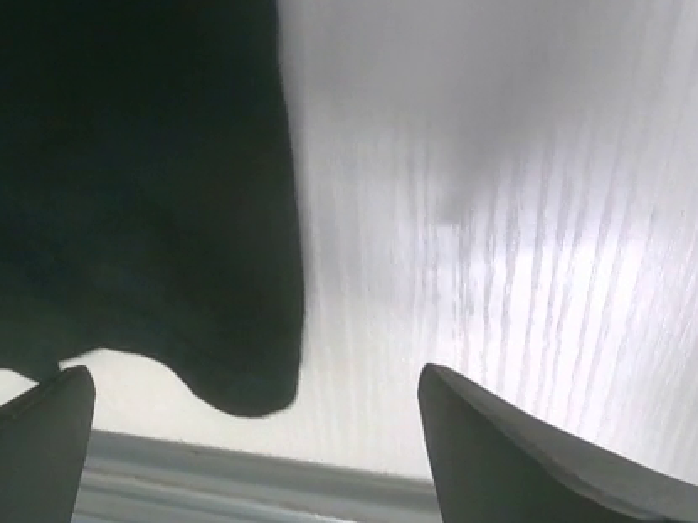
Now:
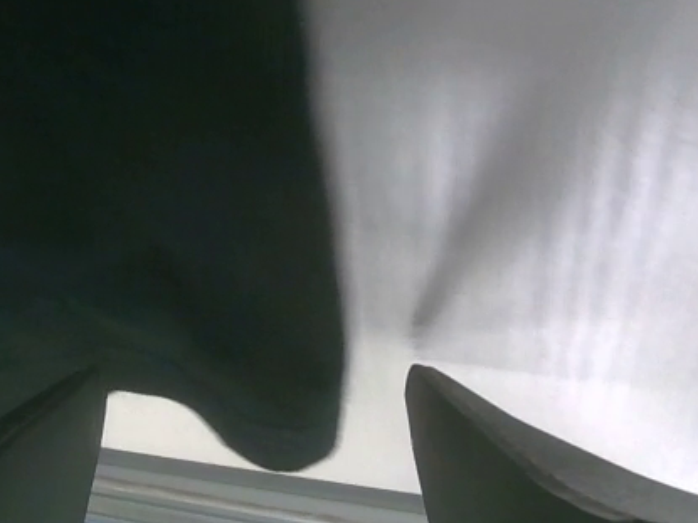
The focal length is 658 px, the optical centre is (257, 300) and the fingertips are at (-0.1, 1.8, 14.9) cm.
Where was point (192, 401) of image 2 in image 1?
[167, 357]
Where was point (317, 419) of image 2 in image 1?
[280, 363]
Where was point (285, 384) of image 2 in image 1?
[253, 328]
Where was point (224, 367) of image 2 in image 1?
[201, 311]
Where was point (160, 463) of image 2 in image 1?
[133, 446]
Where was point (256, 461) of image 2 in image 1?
[226, 411]
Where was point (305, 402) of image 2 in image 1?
[269, 348]
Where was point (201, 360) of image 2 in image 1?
[181, 306]
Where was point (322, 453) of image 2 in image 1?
[282, 403]
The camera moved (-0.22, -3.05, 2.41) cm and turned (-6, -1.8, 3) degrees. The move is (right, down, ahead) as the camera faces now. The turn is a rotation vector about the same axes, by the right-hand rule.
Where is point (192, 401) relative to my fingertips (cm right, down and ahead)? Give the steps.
Same point in image 1: (167, 357)
Lens distortion: small
Without the rotation = (167, 357) rotated by (6, 1.8, -3) degrees = (190, 292)
Parallax in y = 292 - 401 = -109 px
Pixels from centre = 292 - 300 = -8 px
Depth = (focal length × move down - pixels from centre × move ahead) / parallax = (658 × (-3.05) - (-8) × 2.41) / (-109) = (-2006.9 - (-19.28)) / (-109) = -1987.62 / (-109) = 18.2 cm
Right of the camera = (x - centre x) × depth / focal length = (192 - 257) × 18.2 / 658 = -1.8 cm
Down from the camera = (y - centre y) × depth / focal length = (401 - 300) × 18.2 / 658 = 2.8 cm
From the fingertips = (right, down, depth) - fingertips = (-1.8, 2.8, 18.2) - (-0.1, 1.8, 14.9) = (-1.7, 1.0, 3.3) cm
Between the fingers? no
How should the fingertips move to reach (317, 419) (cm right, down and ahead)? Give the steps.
Same point in image 1: (280, 363)
Lens distortion: small
Without the rotation = (280, 363) rotated by (6, 1.8, -3) degrees = (302, 292)
Parallax in y = 292 - 419 = -127 px
Pixels from centre = 292 - 300 = -8 px
Depth = (focal length × move down - pixels from centre × move ahead) / parallax = (658 × (-3.05) - (-8) × 2.41) / (-127) = (-2006.9 - (-19.28)) / (-127) = -1987.62 / (-127) = 15.7 cm
Right of the camera = (x - centre x) × depth / focal length = (317 - 257) × 15.7 / 658 = 1.4 cm
Down from the camera = (y - centre y) × depth / focal length = (419 - 300) × 15.7 / 658 = 2.8 cm
From the fingertips = (right, down, depth) - fingertips = (1.4, 2.8, 15.7) - (-0.1, 1.8, 14.9) = (1.5, 1.0, 0.8) cm
Between the fingers? maybe
